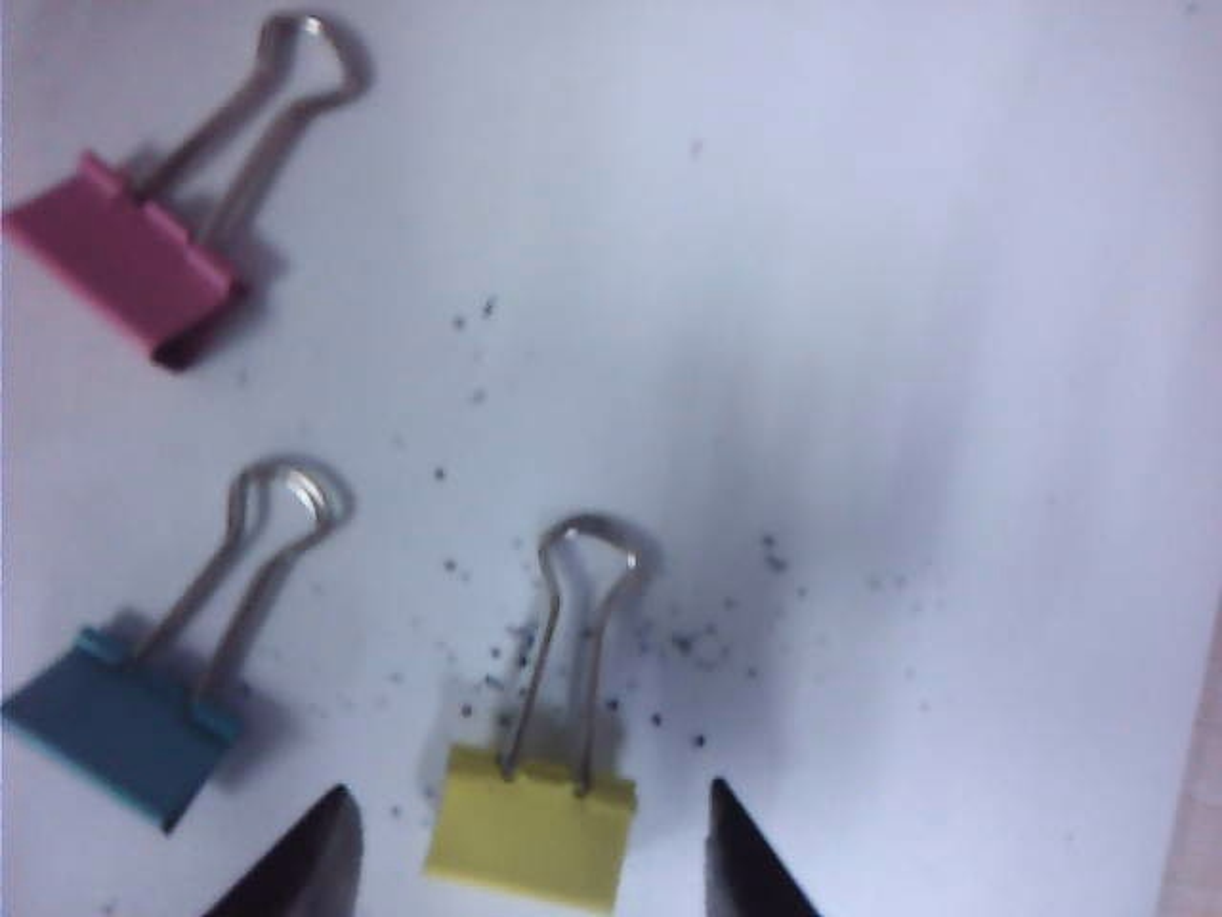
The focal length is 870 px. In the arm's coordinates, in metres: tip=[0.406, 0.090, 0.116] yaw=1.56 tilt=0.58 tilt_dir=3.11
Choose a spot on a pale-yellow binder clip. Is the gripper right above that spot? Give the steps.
Pale-yellow binder clip: at (529, 830)
Where the gripper would land: (559, 722)
Offset right in the picture ≈ -0.003 m
Offset up in the picture ≈ -0.011 m
Picture right, in the arm's axes = (cos(yaw), sin(yaw)) = (cos(1.56), sin(1.56)) = (0.011, 1.000)
Picture up, in the arm's axes = (-sin(yaw), cos(yaw)) = (-1.000, 0.011)
Move = offset right · picture right + offset up · picture up = -0.003 · (0.011, 1.000) + (-0.011) · (-1.000, 0.011) = (0.011, -0.003) m
Target = tip + move = (0.406, 0.090) + (0.011, -0.003) = (0.417, 0.087) m
Length of the move = √(0.011² + (-0.003)²) = 0.011 m
Lined up (within 0.02 m)? 0.011 < 0.02, so yes
